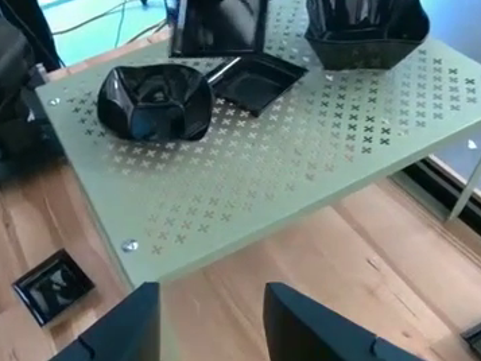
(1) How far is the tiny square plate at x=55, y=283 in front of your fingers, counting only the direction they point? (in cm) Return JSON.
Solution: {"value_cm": 28.4}
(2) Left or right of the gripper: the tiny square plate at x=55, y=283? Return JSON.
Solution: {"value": "left"}
